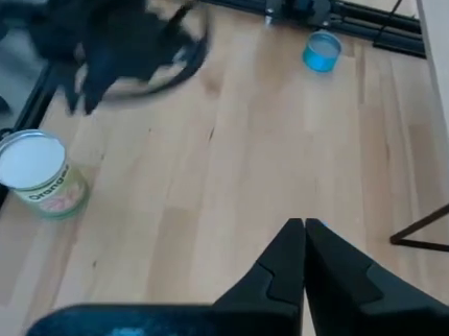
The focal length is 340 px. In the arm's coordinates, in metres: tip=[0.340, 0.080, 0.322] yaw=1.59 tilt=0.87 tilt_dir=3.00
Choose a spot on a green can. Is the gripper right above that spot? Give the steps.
Green can: at (31, 168)
Where the gripper would land: (219, 323)
Gap right in the picture ≈ -0.206 m
Gap up in the picture ≈ 0.132 m
Picture right, in the arm's axes = (cos(yaw), sin(yaw)) = (cos(1.59), sin(1.59)) = (-0.019, 1.000)
Picture up, in the arm's axes = (-sin(yaw), cos(yaw)) = (-1.000, -0.019)
Move = gap right × picture right + gap up × picture up = -0.206 × (-0.019, 1.000) + 0.132 × (-1.000, -0.019) = (-0.128, -0.209) m
Target = tip + move = (0.340, 0.080) + (-0.128, -0.209) = (0.212, -0.129) m
Length of the move = √((-0.128)² + (-0.209)²) = 0.245 m
Lined up (within 0.02 m)? 0.245 ≥ 0.02, so no
